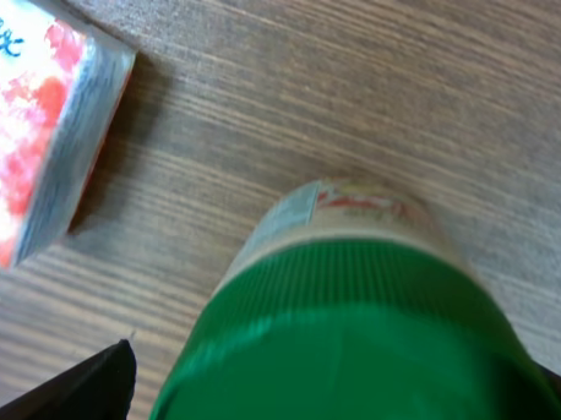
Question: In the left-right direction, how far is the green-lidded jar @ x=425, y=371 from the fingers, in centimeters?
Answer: right: 1.6 cm

